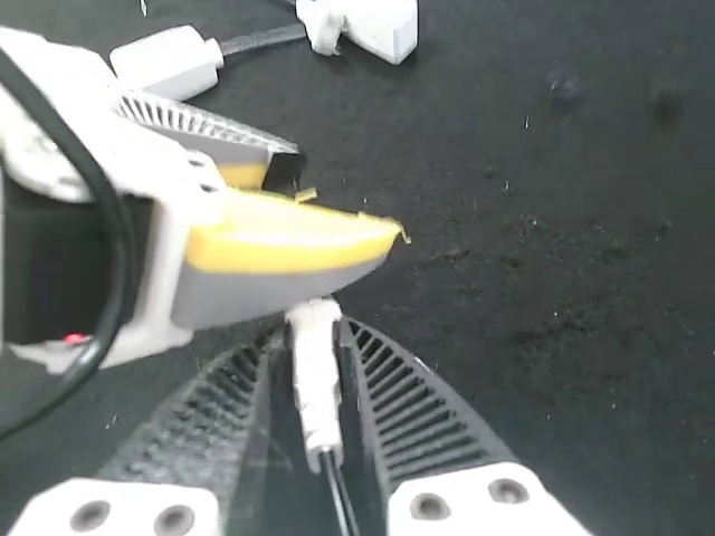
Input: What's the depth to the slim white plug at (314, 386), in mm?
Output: around 114 millimetres
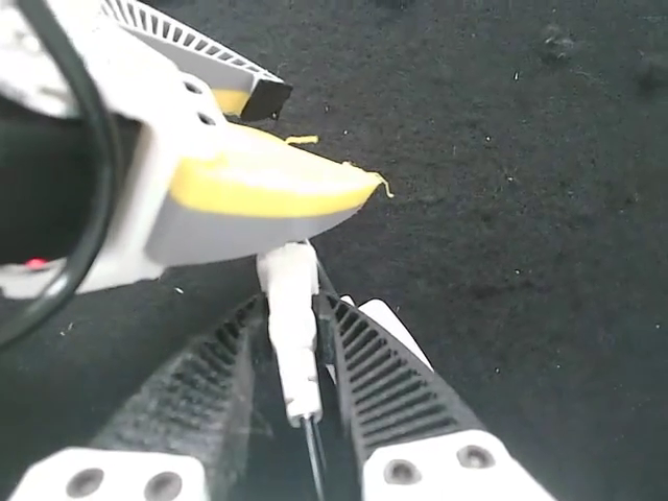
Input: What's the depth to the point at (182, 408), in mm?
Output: around 87 millimetres
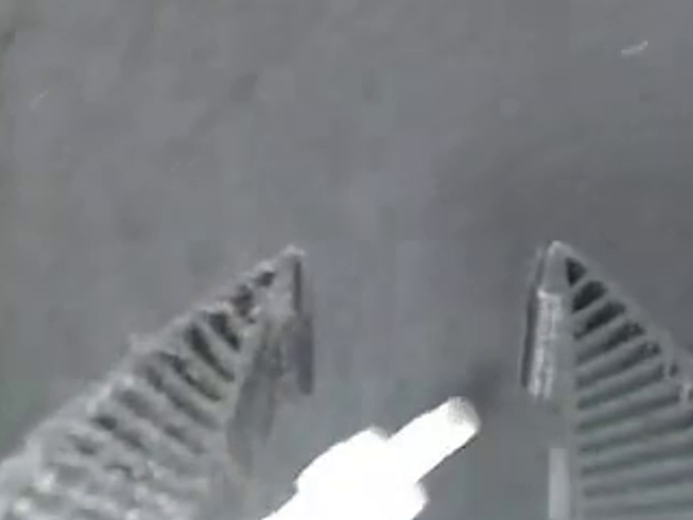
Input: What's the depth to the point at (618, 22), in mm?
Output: around 147 millimetres
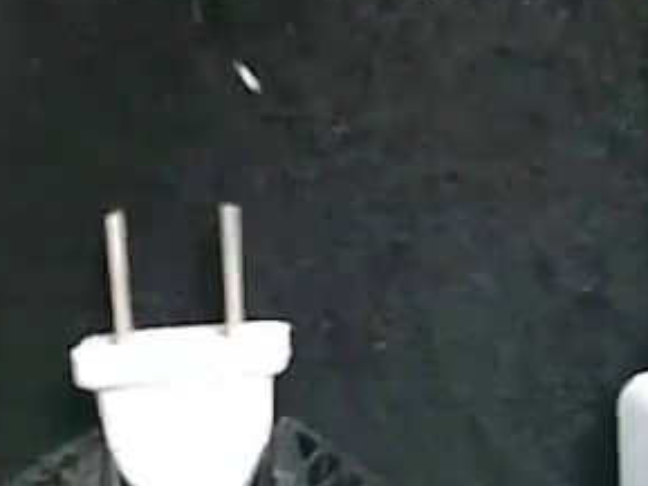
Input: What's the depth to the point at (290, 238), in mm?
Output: around 123 millimetres
